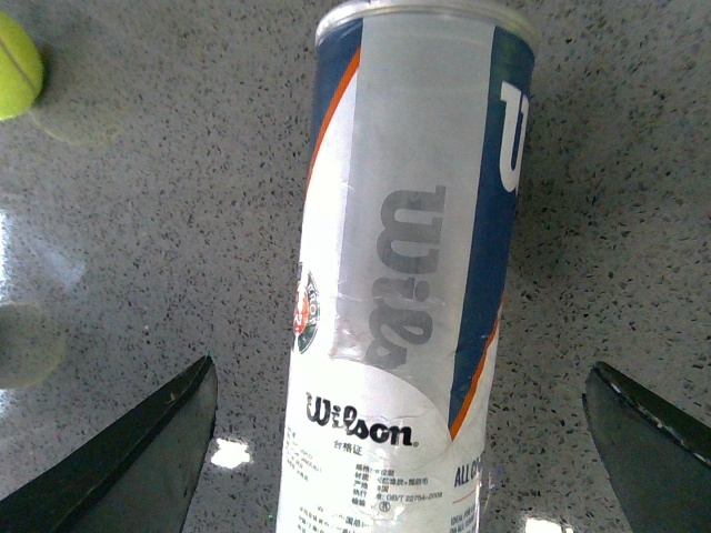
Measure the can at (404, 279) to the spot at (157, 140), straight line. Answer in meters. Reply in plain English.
Straight-line distance, the can at (404, 279) to the spot at (157, 140): 0.210 m.
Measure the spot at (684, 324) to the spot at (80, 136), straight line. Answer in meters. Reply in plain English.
Straight-line distance, the spot at (684, 324) to the spot at (80, 136): 0.342 m.
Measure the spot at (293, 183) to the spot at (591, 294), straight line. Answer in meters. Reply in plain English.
Straight-line distance, the spot at (293, 183) to the spot at (591, 294): 0.144 m.
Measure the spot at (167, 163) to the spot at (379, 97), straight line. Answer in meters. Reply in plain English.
Straight-line distance, the spot at (167, 163) to the spot at (379, 97): 0.183 m.
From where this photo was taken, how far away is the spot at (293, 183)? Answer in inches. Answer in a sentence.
The estimated depth of the spot at (293, 183) from the camera is 8.8 in.
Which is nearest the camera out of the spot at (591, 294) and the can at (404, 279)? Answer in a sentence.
Comparing how far the spot at (591, 294) and the can at (404, 279) are from the camera, the nearer is the can at (404, 279).
